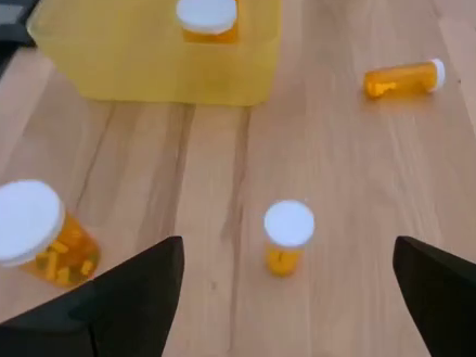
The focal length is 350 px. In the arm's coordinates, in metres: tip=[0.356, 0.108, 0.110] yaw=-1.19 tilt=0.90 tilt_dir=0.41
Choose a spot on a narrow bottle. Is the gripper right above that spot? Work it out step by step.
Narrow bottle: pixel (285, 237)
Spot straight below the gripper: (278, 323)
Error right in the image ≈ 0.002 m
Error up in the image ≈ 0.030 m
Image right, in the arm's axes = (cos(yaw), sin(yaw)) = (cos(-1.19), sin(-1.19)) = (0.372, -0.928)
Image up, in the arm's axes = (-sin(yaw), cos(yaw)) = (0.928, 0.372)
Move = error right * image right + error up * image up = 0.002 * (0.372, -0.928) + 0.030 * (0.928, 0.372) = (0.029, 0.009) m
Goal = tip + move = (0.356, 0.108) + (0.029, 0.009) = (0.385, 0.117) m
Length of the move = sqrt(0.029^2 + 0.009^2) = 0.030 m
Lined up (within 0.02 m)? 0.030 >= 0.02, so no
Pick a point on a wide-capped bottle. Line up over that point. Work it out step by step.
Wide-capped bottle: pixel (20, 230)
Spot straight below the gripper: (278, 323)
Error right in the image ≈ -0.130 m
Error up in the image ≈ 0.030 m
Image right, in the arm's axes = (cos(yaw), sin(yaw)) = (cos(-1.19), sin(-1.19)) = (0.372, -0.928)
Image up, in the arm's axes = (-sin(yaw), cos(yaw)) = (0.928, 0.372)
Move = error right * image right + error up * image up = -0.130 * (0.372, -0.928) + 0.030 * (0.928, 0.372) = (-0.021, 0.132) m
Goal = tip + move = (0.356, 0.108) + (-0.021, 0.132) = (0.335, 0.240) m
Length of the move = sqrt((-0.021)^2 + 0.132^2) = 0.134 m
Already lined up (within 0.02 m)? 0.134 >= 0.02, so no
